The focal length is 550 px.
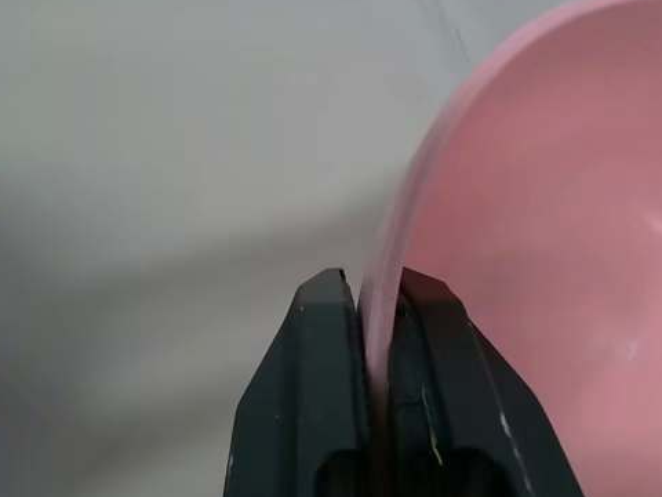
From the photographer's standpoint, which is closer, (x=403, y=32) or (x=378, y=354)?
(x=378, y=354)

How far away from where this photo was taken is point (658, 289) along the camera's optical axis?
13.8 cm

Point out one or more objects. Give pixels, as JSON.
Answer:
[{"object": "pink bowl", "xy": [564, 257]}]

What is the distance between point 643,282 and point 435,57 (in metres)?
0.167

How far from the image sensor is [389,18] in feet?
0.872

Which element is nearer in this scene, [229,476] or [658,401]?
[229,476]

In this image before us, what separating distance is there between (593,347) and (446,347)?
83mm

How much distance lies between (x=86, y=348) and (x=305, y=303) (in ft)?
0.352

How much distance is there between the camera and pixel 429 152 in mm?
75

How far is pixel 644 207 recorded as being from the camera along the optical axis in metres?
0.134

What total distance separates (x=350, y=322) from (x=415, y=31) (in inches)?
9.21

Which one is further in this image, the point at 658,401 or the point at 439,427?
the point at 658,401

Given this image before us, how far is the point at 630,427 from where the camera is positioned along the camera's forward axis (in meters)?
0.135

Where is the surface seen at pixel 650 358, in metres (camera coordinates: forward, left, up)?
(0.136, -0.078, -0.027)

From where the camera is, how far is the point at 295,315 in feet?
0.230

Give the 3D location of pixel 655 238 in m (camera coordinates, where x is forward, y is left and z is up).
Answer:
(0.136, -0.080, 0.003)

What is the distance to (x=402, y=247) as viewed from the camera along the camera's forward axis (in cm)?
7.2

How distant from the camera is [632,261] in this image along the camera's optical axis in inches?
5.33
